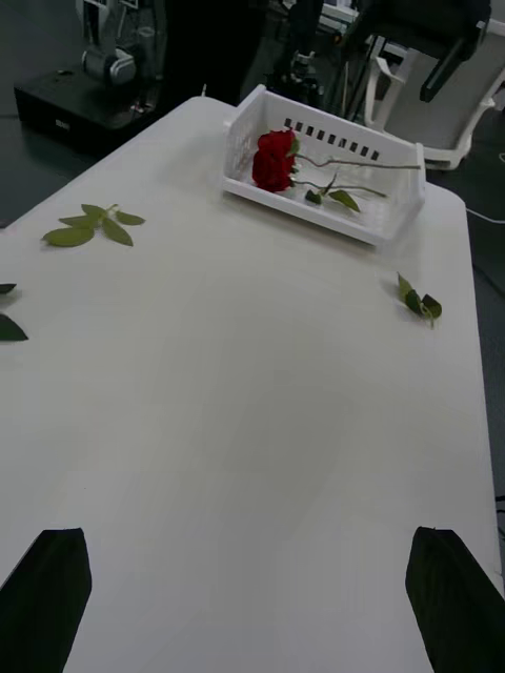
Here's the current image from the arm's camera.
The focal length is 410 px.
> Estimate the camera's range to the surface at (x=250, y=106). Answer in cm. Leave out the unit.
79.7
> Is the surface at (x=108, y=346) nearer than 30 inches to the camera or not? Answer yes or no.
Yes.
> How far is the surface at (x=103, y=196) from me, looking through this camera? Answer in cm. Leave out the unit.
68.8
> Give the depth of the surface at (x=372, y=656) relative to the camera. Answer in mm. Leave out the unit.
354
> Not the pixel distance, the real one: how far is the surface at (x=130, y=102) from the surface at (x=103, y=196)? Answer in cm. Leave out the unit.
195.0
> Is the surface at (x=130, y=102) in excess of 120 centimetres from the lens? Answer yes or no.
Yes.
